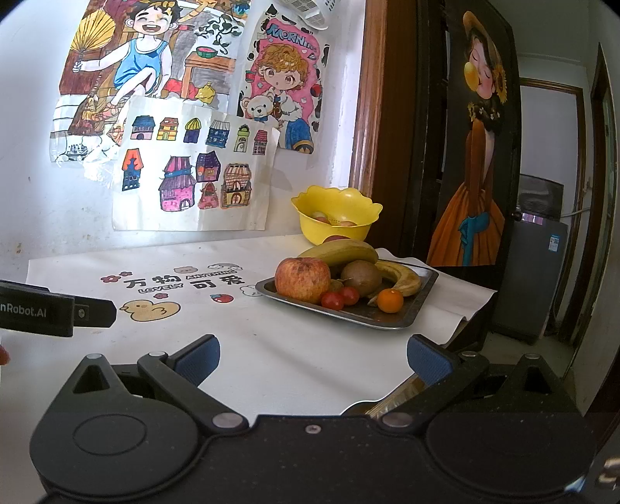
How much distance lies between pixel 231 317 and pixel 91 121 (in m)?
0.442

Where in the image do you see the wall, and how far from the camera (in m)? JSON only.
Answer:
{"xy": [71, 210], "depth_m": 0.376}

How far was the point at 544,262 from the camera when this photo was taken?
4.657 feet

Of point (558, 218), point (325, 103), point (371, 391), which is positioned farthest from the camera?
point (558, 218)

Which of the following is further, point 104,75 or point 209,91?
point 209,91

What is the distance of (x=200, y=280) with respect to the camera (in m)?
0.400

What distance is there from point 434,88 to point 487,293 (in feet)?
2.496

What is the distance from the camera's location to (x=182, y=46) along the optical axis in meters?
0.416

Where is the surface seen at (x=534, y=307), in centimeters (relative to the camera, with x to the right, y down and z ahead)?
(147.5, 26.2, 150.1)

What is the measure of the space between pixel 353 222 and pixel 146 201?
51.5 cm

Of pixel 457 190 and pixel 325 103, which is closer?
pixel 325 103

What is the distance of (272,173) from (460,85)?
2.822 ft

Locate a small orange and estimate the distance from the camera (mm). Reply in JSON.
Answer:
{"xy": [390, 301], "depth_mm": 343}

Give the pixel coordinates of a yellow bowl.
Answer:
(335, 221)

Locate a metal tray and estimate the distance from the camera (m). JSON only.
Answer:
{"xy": [427, 285], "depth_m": 0.422}

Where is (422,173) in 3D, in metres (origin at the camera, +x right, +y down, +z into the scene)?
(0.363, -0.317, 0.884)

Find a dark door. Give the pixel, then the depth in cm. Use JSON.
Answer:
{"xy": [477, 155], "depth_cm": 100.1}

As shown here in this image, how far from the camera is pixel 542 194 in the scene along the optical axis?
5.354 ft

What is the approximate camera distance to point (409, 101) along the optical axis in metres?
0.779

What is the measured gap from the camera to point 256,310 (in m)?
0.328

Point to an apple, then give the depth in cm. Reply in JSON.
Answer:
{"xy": [302, 279], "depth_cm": 33.4}

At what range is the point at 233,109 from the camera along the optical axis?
0.554 metres

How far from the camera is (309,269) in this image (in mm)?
337
